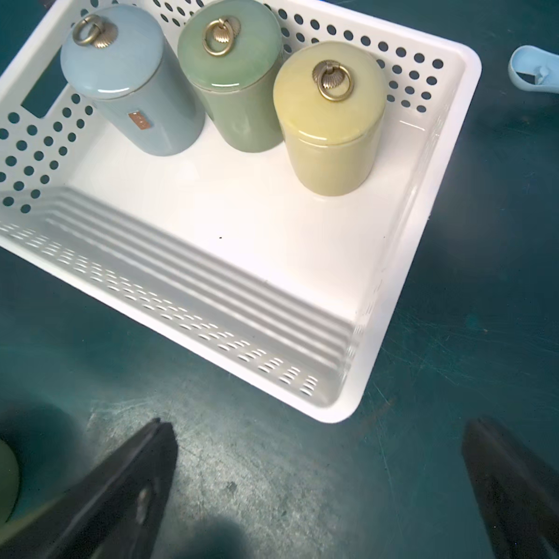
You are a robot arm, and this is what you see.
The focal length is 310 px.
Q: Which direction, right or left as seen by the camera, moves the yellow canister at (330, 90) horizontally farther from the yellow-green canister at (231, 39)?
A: right
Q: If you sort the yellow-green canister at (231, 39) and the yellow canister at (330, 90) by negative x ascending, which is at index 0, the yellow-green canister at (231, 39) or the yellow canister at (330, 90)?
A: the yellow canister
